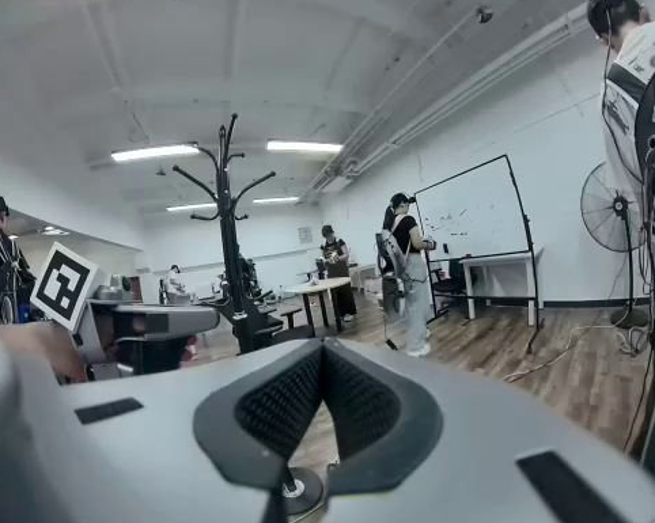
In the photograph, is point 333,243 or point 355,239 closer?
point 333,243

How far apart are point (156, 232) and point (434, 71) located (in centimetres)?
718.0

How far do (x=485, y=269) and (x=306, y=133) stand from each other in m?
3.899

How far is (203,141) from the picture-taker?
3057 millimetres

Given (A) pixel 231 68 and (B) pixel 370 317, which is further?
(B) pixel 370 317

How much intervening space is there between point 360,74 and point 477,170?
2.284 metres

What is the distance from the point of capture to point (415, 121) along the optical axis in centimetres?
240.1

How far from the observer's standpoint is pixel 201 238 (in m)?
5.213

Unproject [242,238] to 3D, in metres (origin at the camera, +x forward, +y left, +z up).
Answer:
(5.718, 2.485, 0.651)

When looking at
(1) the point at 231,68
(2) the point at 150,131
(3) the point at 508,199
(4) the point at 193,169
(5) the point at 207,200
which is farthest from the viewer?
(5) the point at 207,200

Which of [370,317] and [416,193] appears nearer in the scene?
[416,193]

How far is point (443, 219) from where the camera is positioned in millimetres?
2142

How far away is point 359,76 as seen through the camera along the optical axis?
7.942ft

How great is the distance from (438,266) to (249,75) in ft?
13.064

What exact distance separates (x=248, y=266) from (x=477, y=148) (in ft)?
13.441

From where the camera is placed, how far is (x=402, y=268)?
1.885 metres

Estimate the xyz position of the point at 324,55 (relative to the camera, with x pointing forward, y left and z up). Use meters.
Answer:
(1.969, 0.035, 2.735)

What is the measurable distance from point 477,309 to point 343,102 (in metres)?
3.882

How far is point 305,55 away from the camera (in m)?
1.924

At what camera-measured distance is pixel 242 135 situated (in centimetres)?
321.8

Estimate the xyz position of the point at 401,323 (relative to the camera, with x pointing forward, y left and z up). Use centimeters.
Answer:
(277.0, -103.2, -88.6)

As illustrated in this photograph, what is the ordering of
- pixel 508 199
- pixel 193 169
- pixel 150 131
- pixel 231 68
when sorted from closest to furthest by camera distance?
pixel 508 199, pixel 231 68, pixel 150 131, pixel 193 169

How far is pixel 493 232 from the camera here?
5.422 feet
